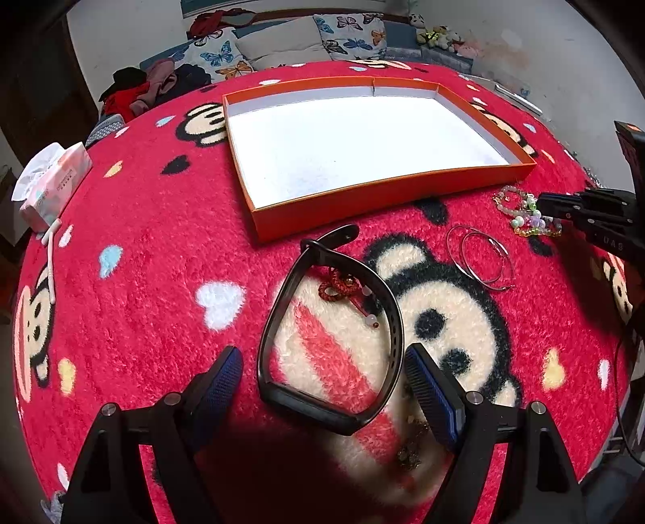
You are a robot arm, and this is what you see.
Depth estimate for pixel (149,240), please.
0.154 m from the camera.
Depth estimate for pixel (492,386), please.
0.111 m from the camera.
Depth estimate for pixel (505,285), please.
0.139 m from the camera.
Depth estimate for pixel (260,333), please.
0.126 m from the camera.
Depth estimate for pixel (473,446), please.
0.047 m from the camera.
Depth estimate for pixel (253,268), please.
0.143 m from the camera.
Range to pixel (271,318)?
About 0.116 m.
